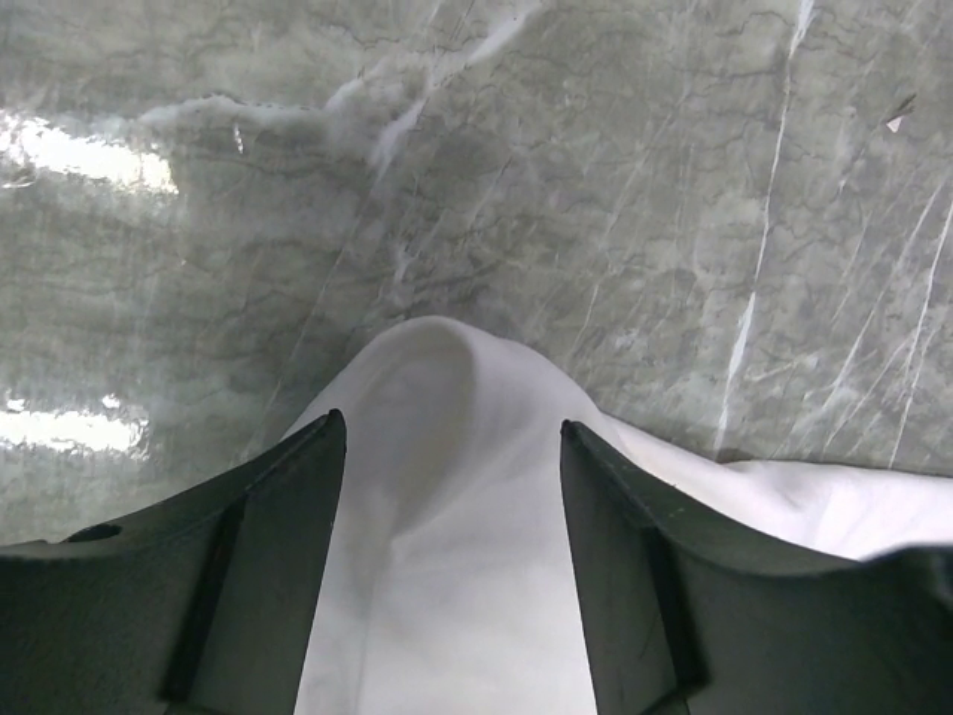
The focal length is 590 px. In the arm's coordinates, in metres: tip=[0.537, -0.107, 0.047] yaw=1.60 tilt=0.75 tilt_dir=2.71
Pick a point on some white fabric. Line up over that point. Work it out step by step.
White fabric: at (448, 617)
Spot straight below the gripper: (431, 411)
Offset right in the picture ≈ 0.009 m
Offset up in the picture ≈ -0.076 m
Picture right, in the arm's axes = (cos(yaw), sin(yaw)) = (cos(1.60), sin(1.60)) = (-0.029, 1.000)
Picture up, in the arm's axes = (-sin(yaw), cos(yaw)) = (-1.000, -0.029)
Move = offset right × picture right + offset up × picture up = 0.009 × (-0.029, 1.000) + (-0.076) × (-1.000, -0.029) = (0.076, 0.011) m
Goal = tip + move = (0.537, -0.107) + (0.076, 0.011) = (0.613, -0.096) m
Distance to move = √(0.076² + 0.011²) = 0.077 m
Lined up already (within 0.02 m)? 0.077 ≥ 0.02, so no
